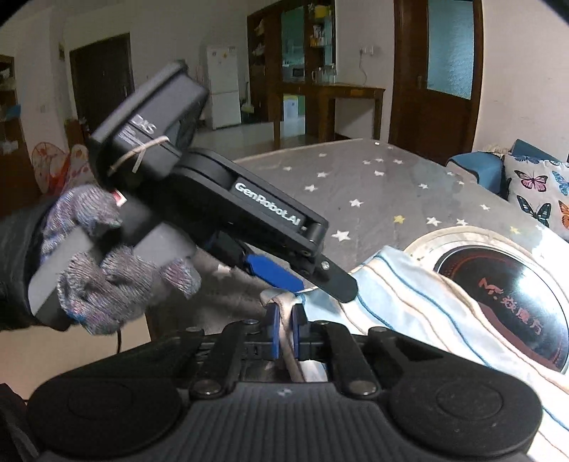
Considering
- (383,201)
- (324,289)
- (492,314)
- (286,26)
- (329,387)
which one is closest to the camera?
(329,387)

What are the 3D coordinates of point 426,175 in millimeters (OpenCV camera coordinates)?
(320, -160, 517)

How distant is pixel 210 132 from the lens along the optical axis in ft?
13.427

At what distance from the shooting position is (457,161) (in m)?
1.030

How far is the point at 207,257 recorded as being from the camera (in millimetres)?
308

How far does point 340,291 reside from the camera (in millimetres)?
174

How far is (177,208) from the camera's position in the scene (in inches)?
5.78

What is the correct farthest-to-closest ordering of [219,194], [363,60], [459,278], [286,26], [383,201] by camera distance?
1. [286,26]
2. [363,60]
3. [383,201]
4. [459,278]
5. [219,194]

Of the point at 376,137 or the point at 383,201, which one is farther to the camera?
the point at 376,137

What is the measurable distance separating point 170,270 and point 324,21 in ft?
12.046

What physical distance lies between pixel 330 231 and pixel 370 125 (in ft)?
8.244

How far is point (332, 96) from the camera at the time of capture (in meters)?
1.917

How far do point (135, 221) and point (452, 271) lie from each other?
1.091 feet

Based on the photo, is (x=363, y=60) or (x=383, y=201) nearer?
(x=383, y=201)

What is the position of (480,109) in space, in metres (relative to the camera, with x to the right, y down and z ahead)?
(1.451, -1.008, 1.340)

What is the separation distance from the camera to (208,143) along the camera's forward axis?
355.0 cm

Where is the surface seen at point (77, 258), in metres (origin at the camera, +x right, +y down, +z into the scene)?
(-0.117, 0.007, 0.116)

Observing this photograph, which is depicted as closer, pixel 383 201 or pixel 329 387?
pixel 329 387

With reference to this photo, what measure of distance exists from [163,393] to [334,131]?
326.9cm

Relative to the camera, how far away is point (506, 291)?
242mm

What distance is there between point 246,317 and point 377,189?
13.57 inches

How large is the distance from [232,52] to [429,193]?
462.1 cm

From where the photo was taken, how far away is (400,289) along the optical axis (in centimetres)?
24.0
